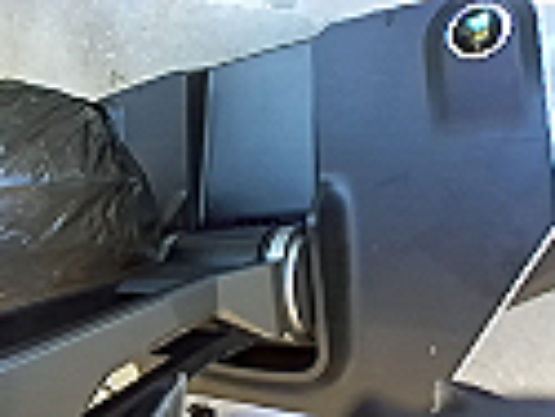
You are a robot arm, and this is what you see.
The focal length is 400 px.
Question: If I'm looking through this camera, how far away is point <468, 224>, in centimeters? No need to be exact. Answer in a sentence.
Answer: Point <468, 224> sits about 42 cm away.

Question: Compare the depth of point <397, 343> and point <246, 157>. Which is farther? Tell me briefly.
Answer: Farther: point <246, 157>

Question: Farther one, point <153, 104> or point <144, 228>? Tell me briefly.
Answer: Looks like point <153, 104>.

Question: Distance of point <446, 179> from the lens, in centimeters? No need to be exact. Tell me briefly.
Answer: Around 44 cm.

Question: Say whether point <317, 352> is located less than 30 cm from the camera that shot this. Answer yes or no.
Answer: No

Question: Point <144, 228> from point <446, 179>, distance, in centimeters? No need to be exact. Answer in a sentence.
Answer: That's roughly 32 cm.

